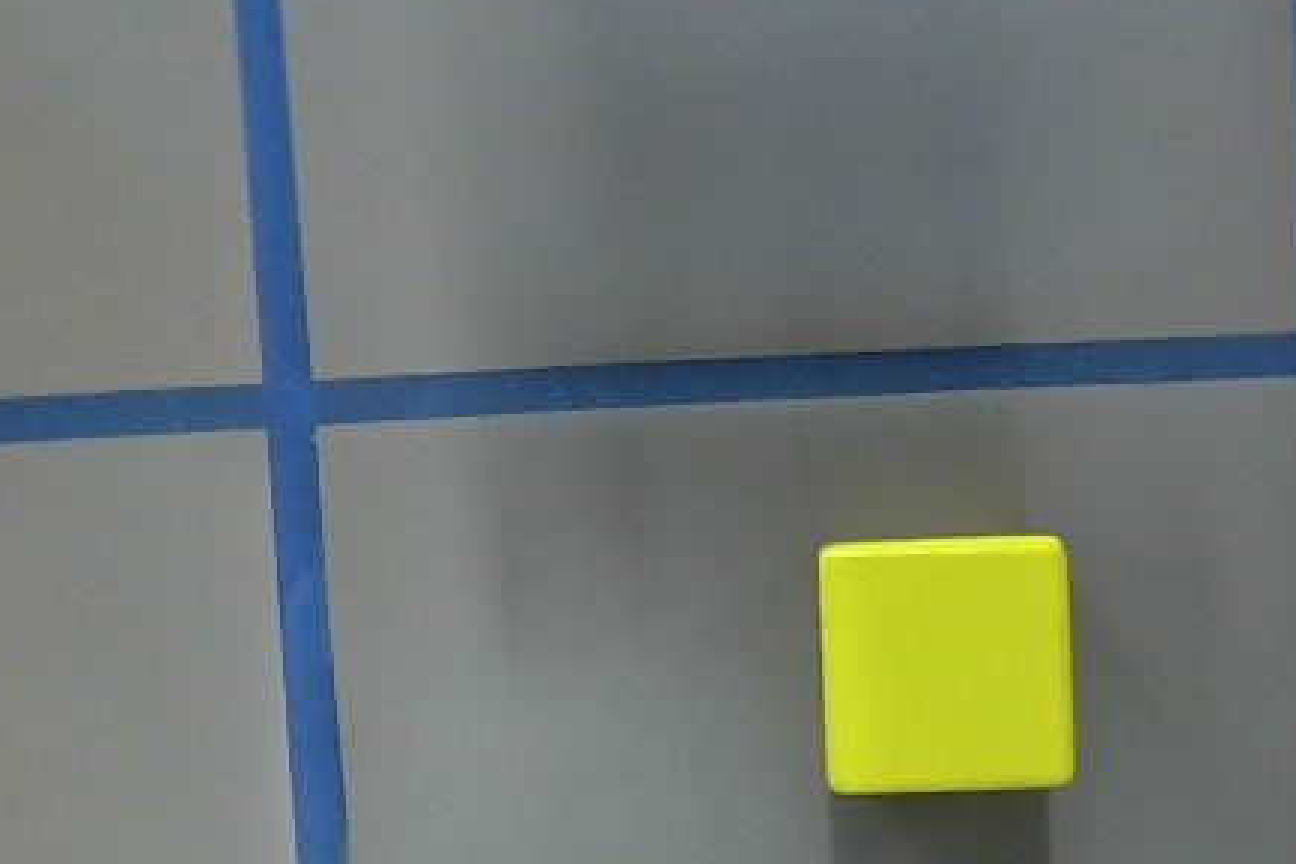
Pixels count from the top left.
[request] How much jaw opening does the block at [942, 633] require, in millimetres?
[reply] about 50 millimetres
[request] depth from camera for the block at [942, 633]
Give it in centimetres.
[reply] about 28.0 centimetres
